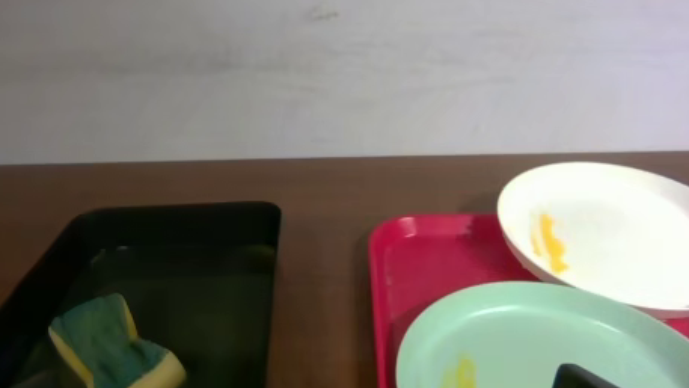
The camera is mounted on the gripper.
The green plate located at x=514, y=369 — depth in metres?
From the viewpoint of this photo, the green plate located at x=514, y=369 is 0.311 m away.
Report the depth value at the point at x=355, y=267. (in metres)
The camera sees the point at x=355, y=267 at a depth of 0.414 m.
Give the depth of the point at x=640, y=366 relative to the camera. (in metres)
The camera sees the point at x=640, y=366 at a depth of 0.312 m.
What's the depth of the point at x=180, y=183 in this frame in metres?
The depth of the point at x=180, y=183 is 0.575 m.
